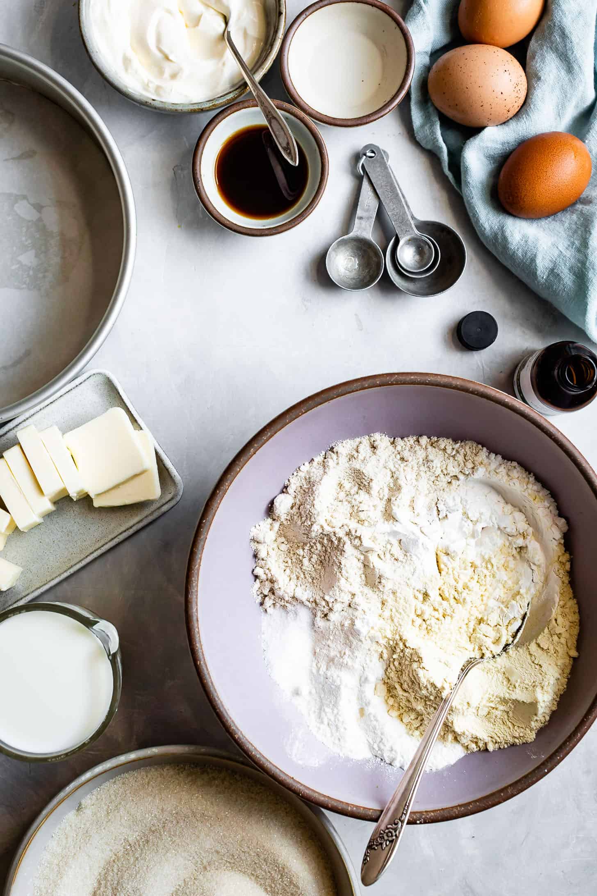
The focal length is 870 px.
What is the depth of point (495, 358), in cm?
52.3
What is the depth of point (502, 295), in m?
0.525
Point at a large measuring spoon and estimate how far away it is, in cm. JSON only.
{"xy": [400, 217], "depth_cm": 51.2}
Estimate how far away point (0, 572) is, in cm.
47.2
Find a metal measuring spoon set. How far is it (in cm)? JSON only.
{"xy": [404, 251], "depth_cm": 51.6}
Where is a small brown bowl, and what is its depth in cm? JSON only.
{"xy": [217, 142], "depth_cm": 50.6}
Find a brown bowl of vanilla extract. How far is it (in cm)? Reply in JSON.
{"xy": [258, 171], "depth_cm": 51.5}
